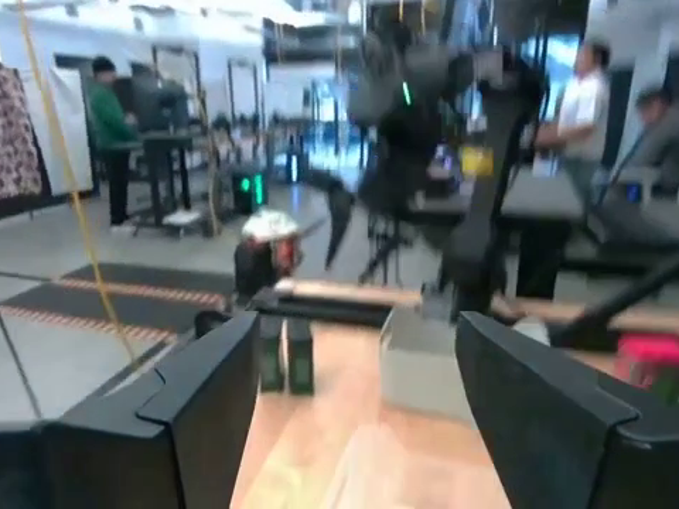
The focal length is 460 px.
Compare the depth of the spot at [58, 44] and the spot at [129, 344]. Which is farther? The spot at [58, 44]
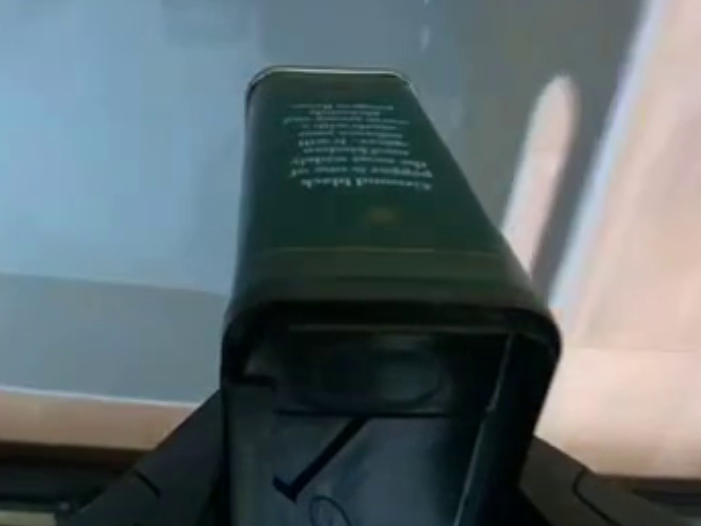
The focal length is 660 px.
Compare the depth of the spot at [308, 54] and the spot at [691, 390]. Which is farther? The spot at [691, 390]
